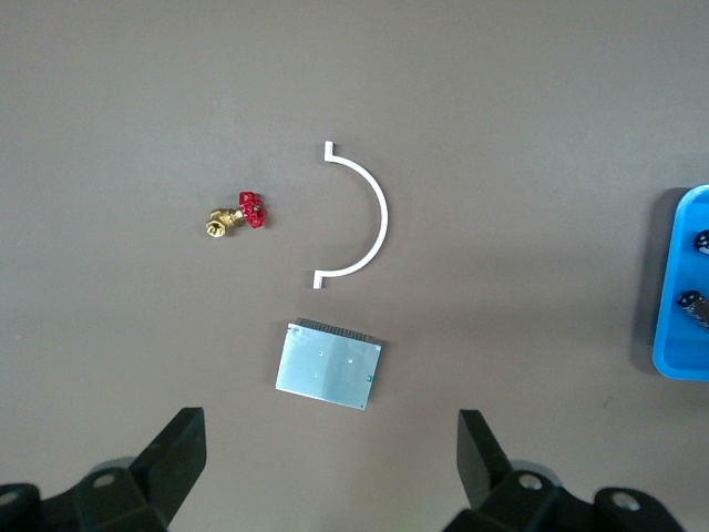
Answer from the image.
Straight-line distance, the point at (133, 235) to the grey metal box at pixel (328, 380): 34.7 cm.
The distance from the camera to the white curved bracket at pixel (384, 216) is 57.2 cm.
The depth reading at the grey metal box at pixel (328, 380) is 59.7 cm.
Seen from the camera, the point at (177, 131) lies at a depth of 58.7 cm.
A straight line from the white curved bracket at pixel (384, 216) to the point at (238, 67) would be 27.9 cm long.
